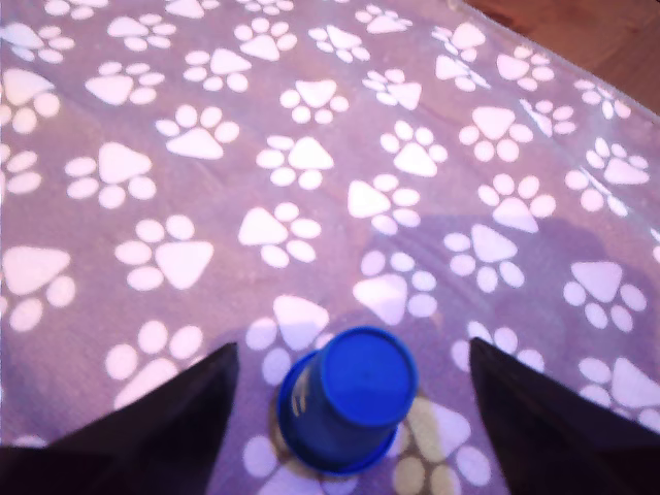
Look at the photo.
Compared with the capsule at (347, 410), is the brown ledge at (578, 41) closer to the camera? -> nope
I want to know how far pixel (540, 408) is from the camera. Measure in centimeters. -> 9.2
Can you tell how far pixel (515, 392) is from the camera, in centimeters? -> 10.2
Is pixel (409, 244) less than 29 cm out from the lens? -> yep
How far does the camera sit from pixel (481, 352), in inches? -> 4.8
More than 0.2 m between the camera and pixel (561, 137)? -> yep
